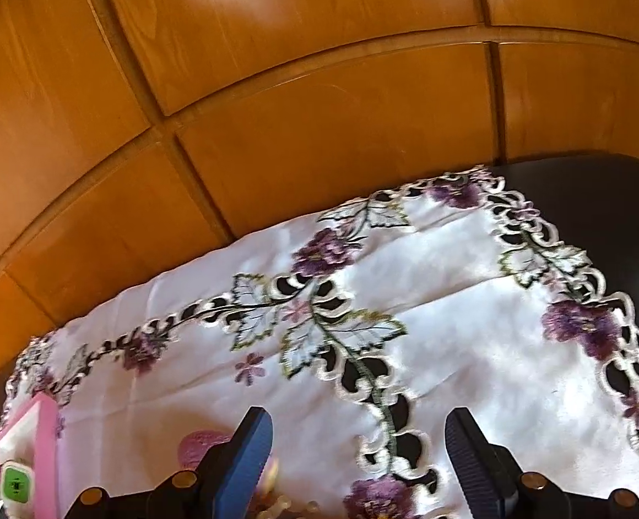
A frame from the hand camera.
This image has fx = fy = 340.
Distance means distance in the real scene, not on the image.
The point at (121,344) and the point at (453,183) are 40.7 cm apart.
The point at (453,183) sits 34.2 cm from the camera.
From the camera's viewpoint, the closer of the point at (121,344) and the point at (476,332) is the point at (476,332).
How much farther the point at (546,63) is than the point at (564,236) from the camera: 7.4 cm.
